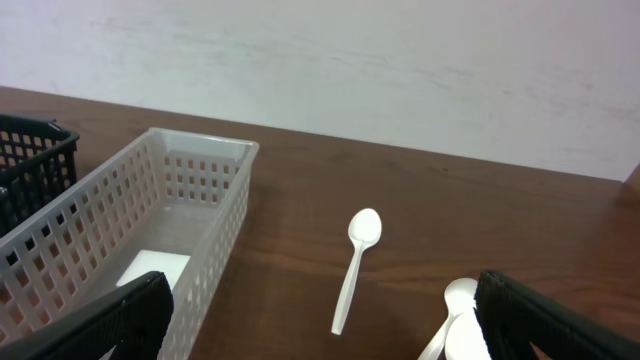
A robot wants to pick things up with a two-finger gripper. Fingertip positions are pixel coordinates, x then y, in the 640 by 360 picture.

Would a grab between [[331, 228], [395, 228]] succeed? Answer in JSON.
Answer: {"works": true}

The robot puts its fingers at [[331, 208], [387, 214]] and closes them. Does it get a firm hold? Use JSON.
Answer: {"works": false, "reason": "misses"}

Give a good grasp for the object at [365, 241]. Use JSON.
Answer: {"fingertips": [[336, 221], [395, 235]]}

